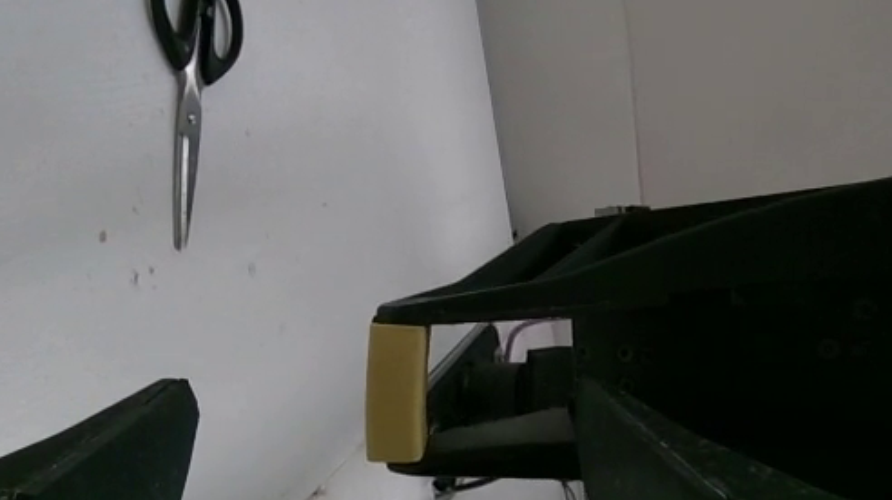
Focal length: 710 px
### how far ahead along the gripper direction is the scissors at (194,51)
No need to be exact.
0.27 m.

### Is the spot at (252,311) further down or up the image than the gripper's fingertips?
The spot at (252,311) is further up in the image.

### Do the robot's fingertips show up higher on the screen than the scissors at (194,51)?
No.

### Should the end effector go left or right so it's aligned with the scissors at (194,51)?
That's left.

